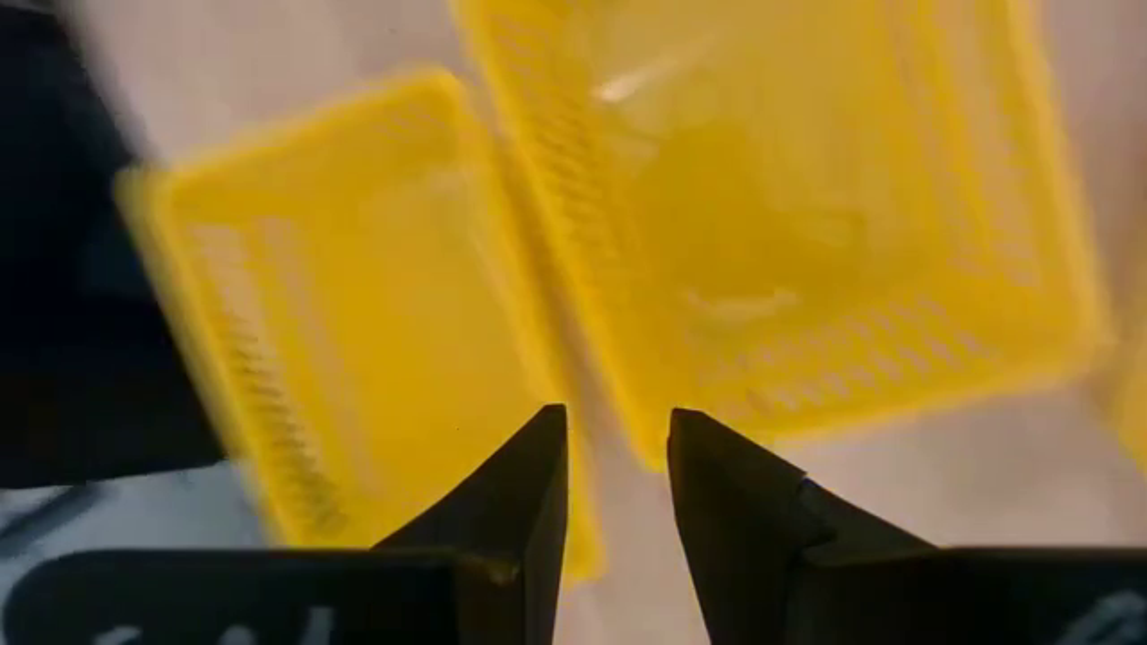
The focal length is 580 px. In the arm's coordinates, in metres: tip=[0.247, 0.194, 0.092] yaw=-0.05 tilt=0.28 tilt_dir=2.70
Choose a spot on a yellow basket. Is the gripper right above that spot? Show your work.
Yellow basket: at (328, 240)
Where the gripper would land: (670, 313)
Error right in the picture ≈ -0.126 m
Error up in the picture ≈ 0.021 m
Picture right, in the arm's axes = (cos(yaw), sin(yaw)) = (cos(-0.05), sin(-0.05)) = (0.999, -0.050)
Picture up, in the arm's axes = (-sin(yaw), cos(yaw)) = (0.050, 0.999)
Move = error right × picture right + error up × picture up = -0.126 × (0.999, -0.050) + 0.021 × (0.050, 0.999) = (-0.125, 0.027) m
Goal = tip + move = (0.247, 0.194) + (-0.125, 0.027) = (0.122, 0.221) m
Length of the move = √((-0.125)² + 0.027²) = 0.128 m
Lined up (within 0.02 m)? 0.128 ≥ 0.02, so no
